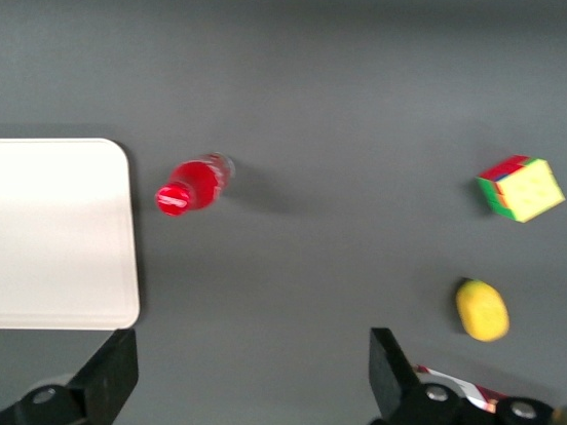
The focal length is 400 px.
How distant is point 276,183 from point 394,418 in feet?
1.429

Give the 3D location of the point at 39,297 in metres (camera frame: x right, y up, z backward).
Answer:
(-0.336, -0.117, -0.537)

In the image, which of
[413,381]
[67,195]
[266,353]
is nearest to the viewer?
[413,381]

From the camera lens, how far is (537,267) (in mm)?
533

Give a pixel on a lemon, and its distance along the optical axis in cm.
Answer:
(482,309), 49.7 cm

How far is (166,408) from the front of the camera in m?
0.577

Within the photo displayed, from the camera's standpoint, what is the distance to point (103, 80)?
48.0 cm

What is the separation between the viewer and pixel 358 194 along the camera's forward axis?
514 millimetres

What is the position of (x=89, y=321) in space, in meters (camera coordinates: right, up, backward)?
(-0.269, -0.152, -0.544)

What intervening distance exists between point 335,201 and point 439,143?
0.148 m

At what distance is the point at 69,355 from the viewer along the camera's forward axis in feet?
1.829

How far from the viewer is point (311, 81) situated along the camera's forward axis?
484mm

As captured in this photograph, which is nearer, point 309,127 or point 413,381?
point 413,381

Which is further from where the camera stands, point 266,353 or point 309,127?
point 266,353

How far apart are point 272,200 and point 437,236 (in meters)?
0.220

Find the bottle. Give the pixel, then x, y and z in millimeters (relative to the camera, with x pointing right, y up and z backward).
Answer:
(192, 184), at (-80, 25, -345)

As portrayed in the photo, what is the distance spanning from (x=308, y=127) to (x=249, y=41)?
127 millimetres

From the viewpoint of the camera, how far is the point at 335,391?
1.876 feet

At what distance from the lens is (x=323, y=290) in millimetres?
539

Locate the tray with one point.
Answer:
[34, 233]
